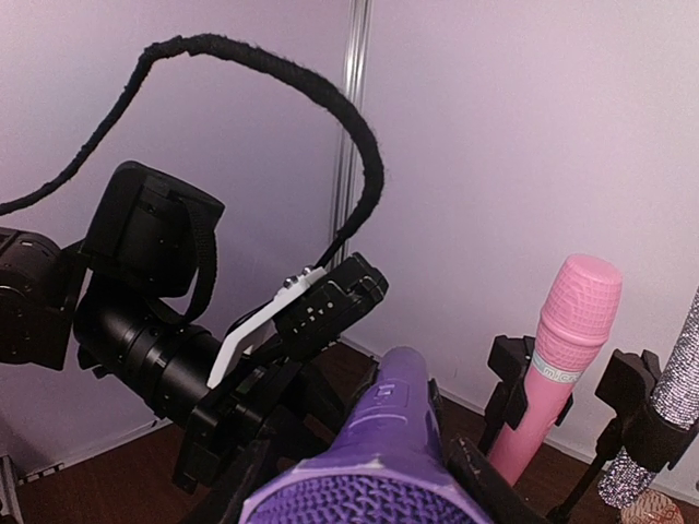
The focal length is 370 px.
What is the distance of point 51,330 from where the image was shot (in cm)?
14.3

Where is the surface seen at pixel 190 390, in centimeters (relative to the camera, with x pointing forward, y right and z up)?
(16.9, -8.4, -6.7)

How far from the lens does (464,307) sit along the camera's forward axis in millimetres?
641

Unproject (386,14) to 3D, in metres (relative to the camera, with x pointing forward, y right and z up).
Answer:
(0.608, 0.061, 0.473)

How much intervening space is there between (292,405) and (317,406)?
0.01 metres

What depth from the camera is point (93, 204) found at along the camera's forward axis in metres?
0.39

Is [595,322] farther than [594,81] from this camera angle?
No

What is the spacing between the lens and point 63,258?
0.18m

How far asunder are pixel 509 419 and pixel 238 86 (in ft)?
1.79

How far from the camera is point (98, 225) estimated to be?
160 mm

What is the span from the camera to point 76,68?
0.32m

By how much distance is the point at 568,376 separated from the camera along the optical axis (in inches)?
7.21

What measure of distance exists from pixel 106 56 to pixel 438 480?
520mm

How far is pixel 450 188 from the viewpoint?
615 mm

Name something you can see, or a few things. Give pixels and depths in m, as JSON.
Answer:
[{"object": "purple microphone", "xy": [399, 438], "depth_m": 0.088}]

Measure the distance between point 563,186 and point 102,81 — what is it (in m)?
0.65

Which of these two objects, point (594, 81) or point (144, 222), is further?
point (594, 81)

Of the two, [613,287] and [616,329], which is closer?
[613,287]
